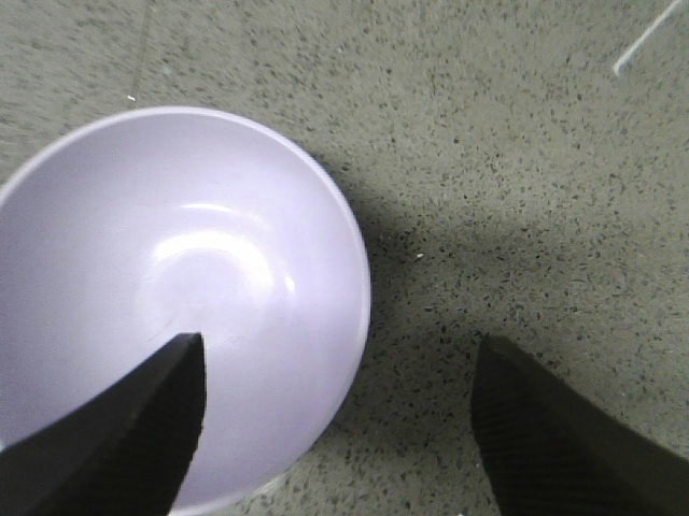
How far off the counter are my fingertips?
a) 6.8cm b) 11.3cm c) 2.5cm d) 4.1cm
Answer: b) 11.3cm
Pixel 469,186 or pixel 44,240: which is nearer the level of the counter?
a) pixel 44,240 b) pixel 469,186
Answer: b) pixel 469,186
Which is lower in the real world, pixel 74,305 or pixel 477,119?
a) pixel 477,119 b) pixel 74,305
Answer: a) pixel 477,119
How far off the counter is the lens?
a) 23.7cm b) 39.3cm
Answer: a) 23.7cm
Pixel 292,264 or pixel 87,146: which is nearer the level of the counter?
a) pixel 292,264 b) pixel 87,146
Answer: a) pixel 292,264
